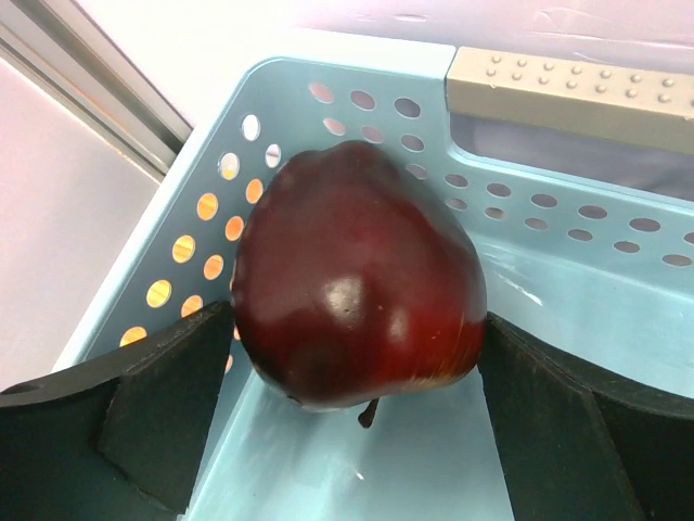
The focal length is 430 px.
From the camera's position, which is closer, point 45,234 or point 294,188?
point 294,188

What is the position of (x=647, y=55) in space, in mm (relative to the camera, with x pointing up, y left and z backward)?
(51, -72, -103)

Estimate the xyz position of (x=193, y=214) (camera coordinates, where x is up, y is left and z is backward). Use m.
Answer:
(0.014, 0.045, -0.120)

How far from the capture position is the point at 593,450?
0.074m

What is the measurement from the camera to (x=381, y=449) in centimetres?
15.8

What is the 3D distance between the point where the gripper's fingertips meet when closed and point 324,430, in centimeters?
5.0

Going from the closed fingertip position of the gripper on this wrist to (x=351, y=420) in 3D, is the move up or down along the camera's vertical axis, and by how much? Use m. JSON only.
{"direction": "down", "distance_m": 0.042}

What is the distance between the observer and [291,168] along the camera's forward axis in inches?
5.40

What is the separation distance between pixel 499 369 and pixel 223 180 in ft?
0.323

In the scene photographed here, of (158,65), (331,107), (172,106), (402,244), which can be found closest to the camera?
(402,244)

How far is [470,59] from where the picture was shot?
10.5cm

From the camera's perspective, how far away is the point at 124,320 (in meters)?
0.110

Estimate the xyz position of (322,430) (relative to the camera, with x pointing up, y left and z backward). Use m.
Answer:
(-0.065, 0.012, -0.166)

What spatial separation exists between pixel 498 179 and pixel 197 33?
0.133m

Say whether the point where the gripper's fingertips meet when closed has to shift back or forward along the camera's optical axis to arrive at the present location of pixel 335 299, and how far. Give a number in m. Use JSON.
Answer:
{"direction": "back", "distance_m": 0.041}

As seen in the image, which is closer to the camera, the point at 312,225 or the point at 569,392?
the point at 569,392

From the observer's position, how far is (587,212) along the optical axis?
133 millimetres

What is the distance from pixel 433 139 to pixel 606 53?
0.049 m

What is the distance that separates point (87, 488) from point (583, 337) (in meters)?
0.152

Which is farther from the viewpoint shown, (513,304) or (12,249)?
(12,249)

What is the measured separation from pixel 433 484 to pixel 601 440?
0.092 metres

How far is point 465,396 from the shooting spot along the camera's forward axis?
15.7cm

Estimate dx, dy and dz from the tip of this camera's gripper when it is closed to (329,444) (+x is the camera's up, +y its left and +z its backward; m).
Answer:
(-0.051, 0.009, -0.014)

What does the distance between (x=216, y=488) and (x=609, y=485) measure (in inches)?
5.86

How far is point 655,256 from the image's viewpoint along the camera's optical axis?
0.135 meters

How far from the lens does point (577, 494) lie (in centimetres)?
8.0

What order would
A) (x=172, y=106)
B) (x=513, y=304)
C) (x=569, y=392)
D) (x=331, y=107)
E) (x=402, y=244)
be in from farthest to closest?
(x=172, y=106) > (x=513, y=304) > (x=331, y=107) > (x=402, y=244) > (x=569, y=392)
